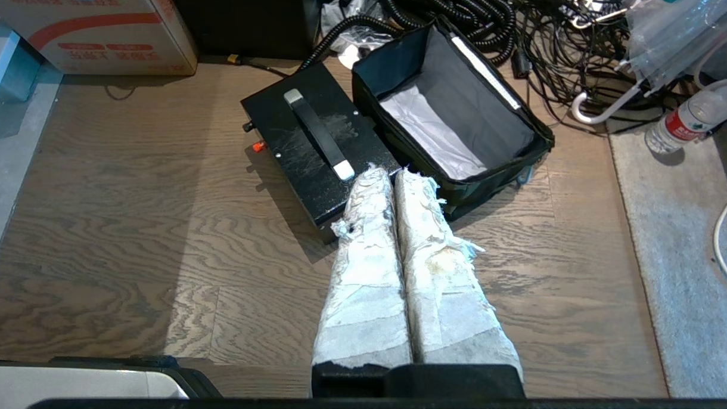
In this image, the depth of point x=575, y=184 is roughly 29.9 inches.
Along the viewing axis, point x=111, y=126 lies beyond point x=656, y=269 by 4.2 inches.
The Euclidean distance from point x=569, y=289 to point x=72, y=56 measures 43.2 inches.
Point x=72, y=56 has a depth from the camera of 31.6 inches.
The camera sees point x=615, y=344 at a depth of 26.1 inches.
